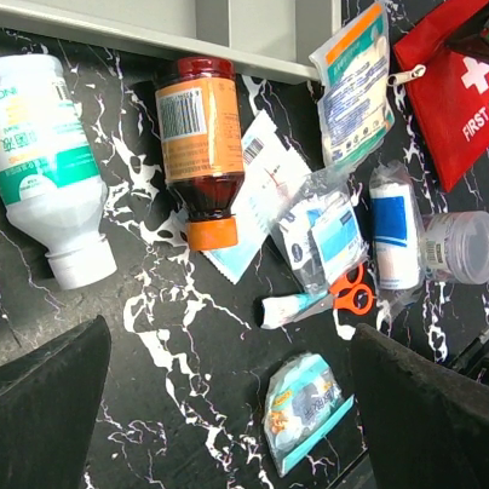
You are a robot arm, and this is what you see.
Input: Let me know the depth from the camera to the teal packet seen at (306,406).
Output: 335 mm
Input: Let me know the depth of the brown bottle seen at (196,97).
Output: 237 mm
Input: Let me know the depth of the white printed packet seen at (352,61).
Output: 313 mm
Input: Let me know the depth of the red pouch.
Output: 412 mm
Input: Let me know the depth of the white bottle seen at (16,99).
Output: 189 mm
